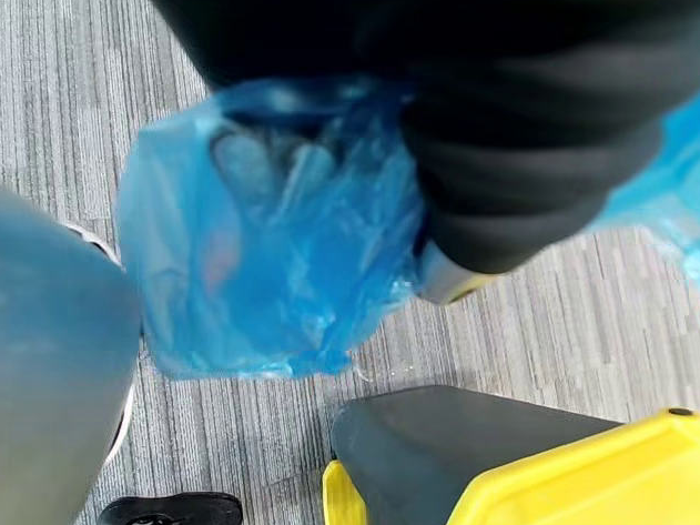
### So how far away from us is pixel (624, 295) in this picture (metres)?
0.895m, roughly.

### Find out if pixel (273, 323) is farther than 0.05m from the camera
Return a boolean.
true

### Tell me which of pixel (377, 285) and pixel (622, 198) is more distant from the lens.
Looks like pixel (377, 285).

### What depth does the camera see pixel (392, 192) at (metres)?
Around 0.078m.

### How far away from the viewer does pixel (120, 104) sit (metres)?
Estimated at 0.551m.

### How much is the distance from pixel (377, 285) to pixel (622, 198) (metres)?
Approximately 0.053m.

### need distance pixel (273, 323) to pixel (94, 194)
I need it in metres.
Approximately 0.574m.

